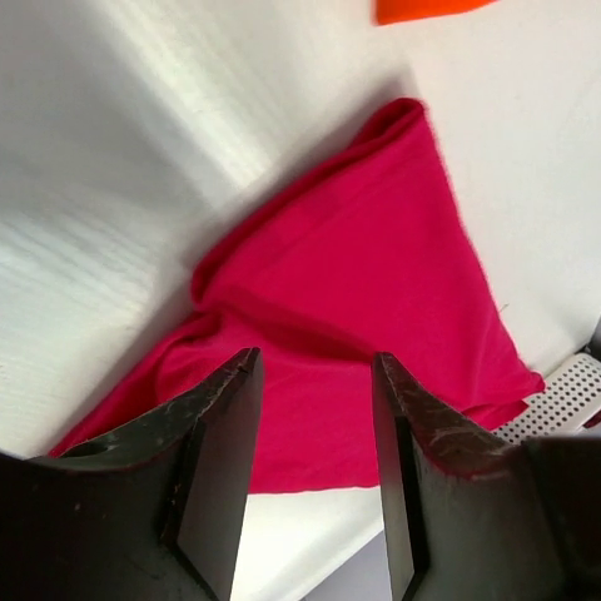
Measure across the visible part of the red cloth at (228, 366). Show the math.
Actual span ~ 20.8 cm
Edges: (52, 450), (472, 251)
Span in the image = sqrt((472 - 52)**2 + (450 - 251)**2) = 465 px
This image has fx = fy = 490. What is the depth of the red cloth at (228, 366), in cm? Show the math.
Depth = focal length * actual span / span in the image = 490 * 20.8 / 465 = 21.9 cm
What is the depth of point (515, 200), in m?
0.273
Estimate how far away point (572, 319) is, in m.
0.590
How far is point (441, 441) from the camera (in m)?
0.079
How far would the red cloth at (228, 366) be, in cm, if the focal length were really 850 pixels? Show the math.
Depth = focal length * actual span / span in the image = 850 * 20.8 / 465 = 38.0 cm
